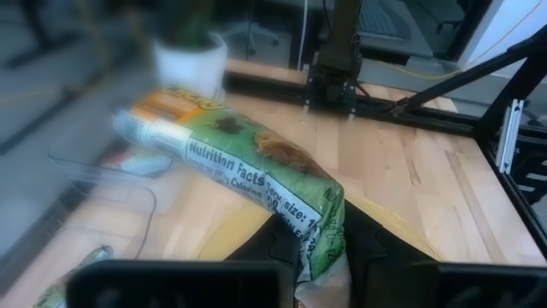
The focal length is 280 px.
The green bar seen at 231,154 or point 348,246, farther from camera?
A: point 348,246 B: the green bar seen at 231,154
B: the green bar seen at 231,154

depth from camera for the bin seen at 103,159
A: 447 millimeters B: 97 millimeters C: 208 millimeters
A: 447 millimeters

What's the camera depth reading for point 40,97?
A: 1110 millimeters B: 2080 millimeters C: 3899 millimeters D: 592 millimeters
B: 2080 millimeters

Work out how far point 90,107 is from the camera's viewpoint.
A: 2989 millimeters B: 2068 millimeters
B: 2068 millimeters

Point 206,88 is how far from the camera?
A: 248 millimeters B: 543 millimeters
B: 543 millimeters

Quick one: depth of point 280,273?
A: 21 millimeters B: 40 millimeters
B: 40 millimeters

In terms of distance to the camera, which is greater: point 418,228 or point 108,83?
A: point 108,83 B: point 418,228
A: point 108,83

